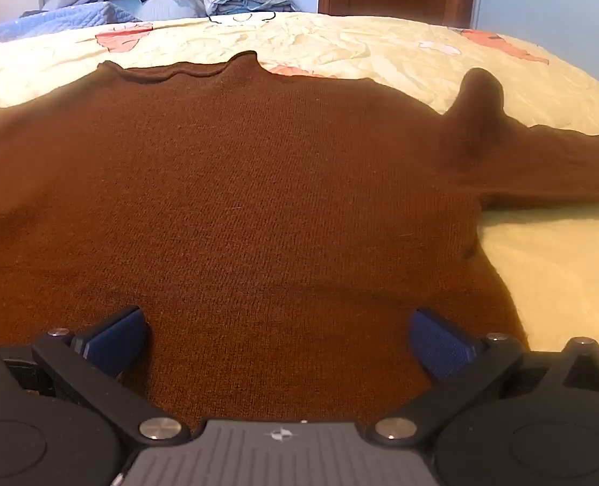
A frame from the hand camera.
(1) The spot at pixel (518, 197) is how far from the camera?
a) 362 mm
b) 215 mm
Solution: b
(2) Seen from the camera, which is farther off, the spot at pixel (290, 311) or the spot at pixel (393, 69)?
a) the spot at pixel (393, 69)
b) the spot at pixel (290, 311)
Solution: a
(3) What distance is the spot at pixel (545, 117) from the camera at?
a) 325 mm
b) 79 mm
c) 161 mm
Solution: a
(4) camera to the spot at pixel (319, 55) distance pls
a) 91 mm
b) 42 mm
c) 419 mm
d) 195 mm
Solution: c
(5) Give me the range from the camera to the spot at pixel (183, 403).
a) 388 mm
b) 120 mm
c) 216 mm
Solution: b
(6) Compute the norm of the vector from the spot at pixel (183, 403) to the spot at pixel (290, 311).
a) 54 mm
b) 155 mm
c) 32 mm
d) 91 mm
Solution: a
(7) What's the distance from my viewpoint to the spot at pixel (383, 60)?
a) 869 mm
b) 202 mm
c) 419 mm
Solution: c
